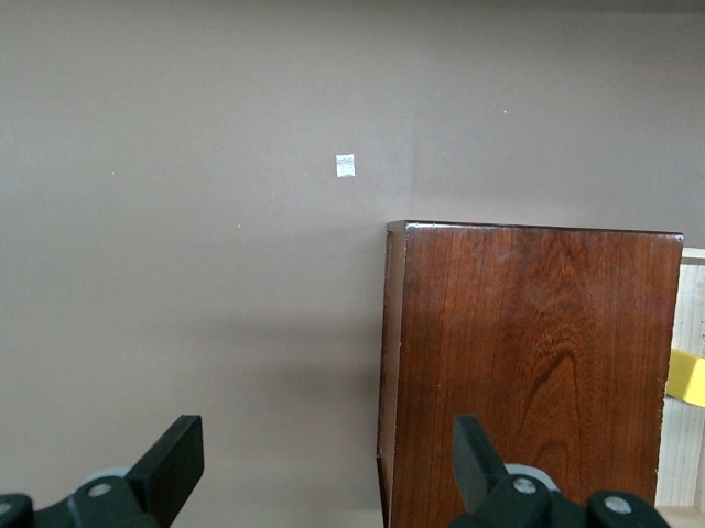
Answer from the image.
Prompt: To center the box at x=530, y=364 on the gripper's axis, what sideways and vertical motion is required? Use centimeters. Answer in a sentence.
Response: Go 17.1 centimeters to the right and 4.6 centimeters down.

